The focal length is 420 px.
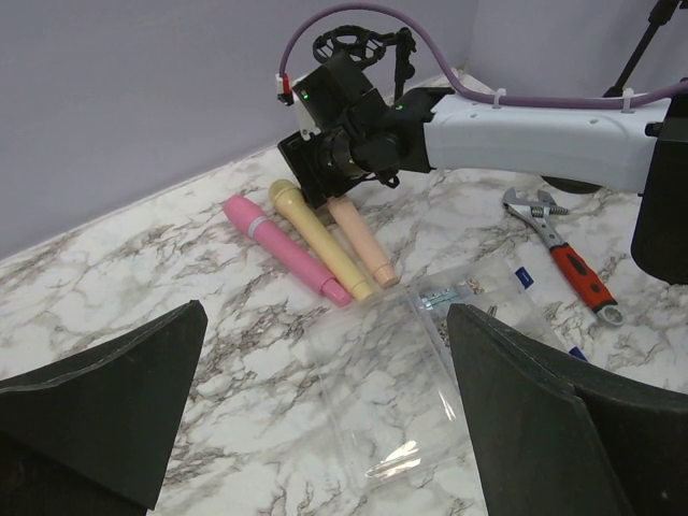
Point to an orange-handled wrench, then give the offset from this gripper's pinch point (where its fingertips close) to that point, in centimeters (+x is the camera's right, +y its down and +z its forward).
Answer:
(564, 258), offset (30.9, -2.5, 43.2)

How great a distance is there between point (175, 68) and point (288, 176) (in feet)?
0.731

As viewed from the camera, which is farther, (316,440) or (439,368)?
(439,368)

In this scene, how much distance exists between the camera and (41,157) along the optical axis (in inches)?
21.43

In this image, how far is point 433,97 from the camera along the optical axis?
0.402m

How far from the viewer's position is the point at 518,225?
63.4 cm

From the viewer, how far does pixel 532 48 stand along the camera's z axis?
0.781m

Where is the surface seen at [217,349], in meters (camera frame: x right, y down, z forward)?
(-0.158, 0.106, 0.514)

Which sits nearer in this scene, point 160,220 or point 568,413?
point 568,413

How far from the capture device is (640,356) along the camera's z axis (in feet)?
1.675

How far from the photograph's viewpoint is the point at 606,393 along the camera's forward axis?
7.0 centimetres

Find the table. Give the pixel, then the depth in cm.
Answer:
[271, 342], 52.0 cm

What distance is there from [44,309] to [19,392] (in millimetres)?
584

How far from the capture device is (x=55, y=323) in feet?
1.755

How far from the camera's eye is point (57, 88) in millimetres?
504

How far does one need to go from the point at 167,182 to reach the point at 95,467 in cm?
66.5

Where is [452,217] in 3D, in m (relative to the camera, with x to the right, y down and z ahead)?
(0.160, -0.069, 0.643)

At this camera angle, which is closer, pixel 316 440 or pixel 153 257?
pixel 316 440

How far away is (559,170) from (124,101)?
53.9cm
